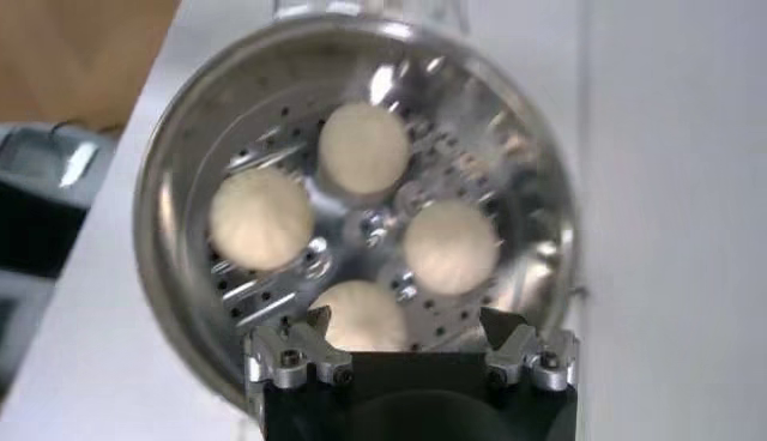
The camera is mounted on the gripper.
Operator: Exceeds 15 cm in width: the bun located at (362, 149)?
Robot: no
